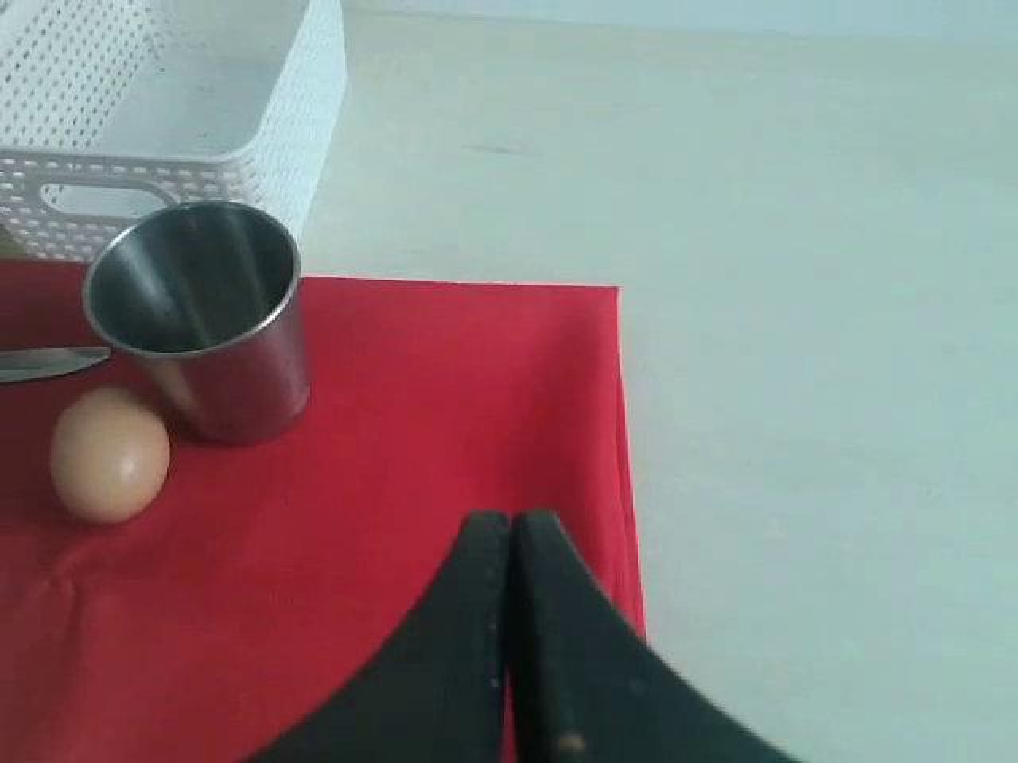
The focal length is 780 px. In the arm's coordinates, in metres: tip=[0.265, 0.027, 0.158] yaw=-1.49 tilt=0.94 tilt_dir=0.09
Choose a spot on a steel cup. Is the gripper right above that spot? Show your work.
Steel cup: at (205, 317)
Spot straight below the gripper: (499, 734)
Gap right in the image ≈ -0.132 m
Gap up in the image ≈ 0.165 m
Image right, in the arm's axes = (cos(yaw), sin(yaw)) = (cos(-1.49), sin(-1.49)) = (0.081, -0.997)
Image up, in the arm's axes = (-sin(yaw), cos(yaw)) = (0.997, 0.081)
Move = gap right × image right + gap up × image up = -0.132 × (0.081, -0.997) + 0.165 × (0.997, 0.081) = (0.154, 0.145) m
Target = tip + move = (0.265, 0.027) + (0.154, 0.145) = (0.419, 0.172) m
Distance to move = √(0.154² + 0.145²) = 0.212 m
Lined up (within 0.02 m)? 0.212 ≥ 0.02, so no
